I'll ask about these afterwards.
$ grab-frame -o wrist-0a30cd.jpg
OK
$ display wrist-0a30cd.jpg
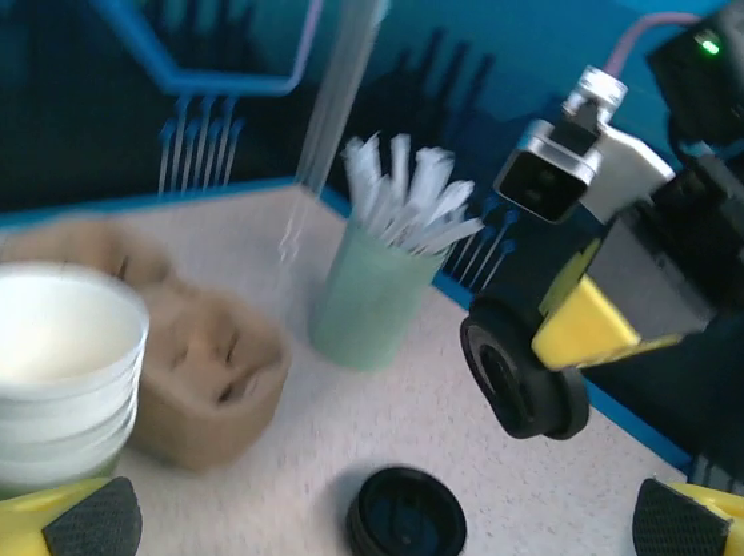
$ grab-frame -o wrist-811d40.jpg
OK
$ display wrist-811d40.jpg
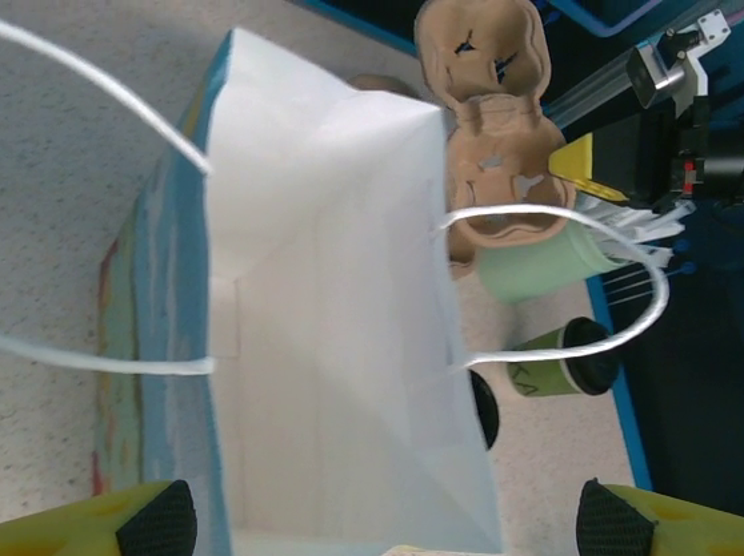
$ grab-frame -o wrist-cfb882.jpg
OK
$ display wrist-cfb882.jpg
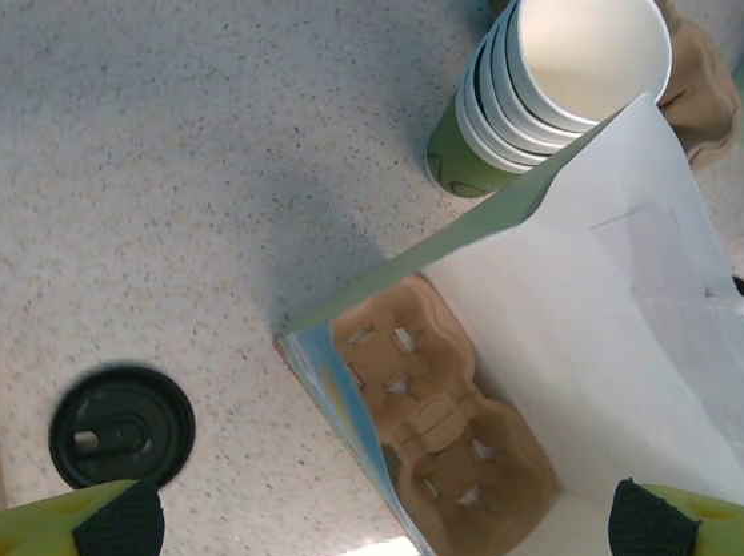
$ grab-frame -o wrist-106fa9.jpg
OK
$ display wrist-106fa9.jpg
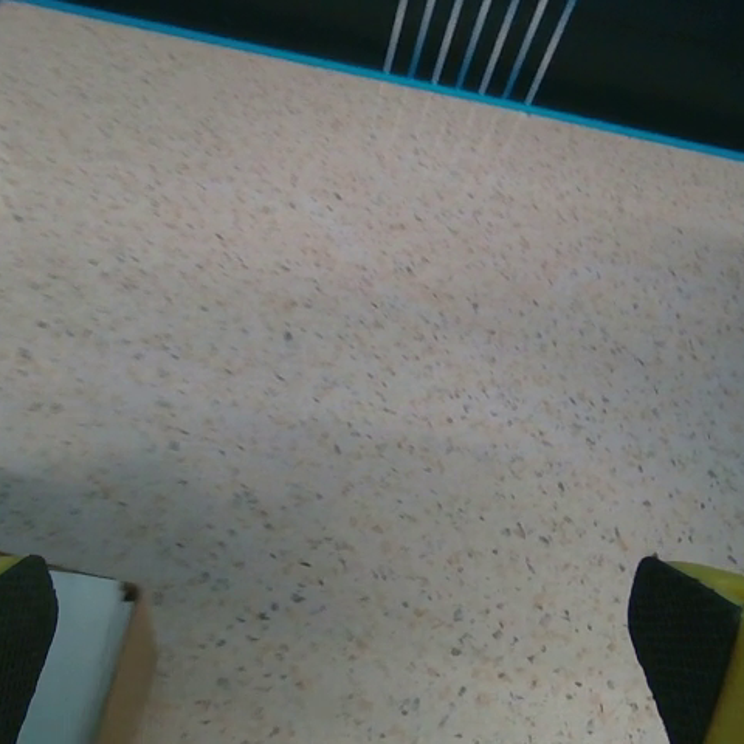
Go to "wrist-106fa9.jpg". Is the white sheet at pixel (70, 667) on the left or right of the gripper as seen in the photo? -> Easy: left.
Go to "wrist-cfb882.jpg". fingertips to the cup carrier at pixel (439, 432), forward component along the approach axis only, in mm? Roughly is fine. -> 212mm along the approach axis.
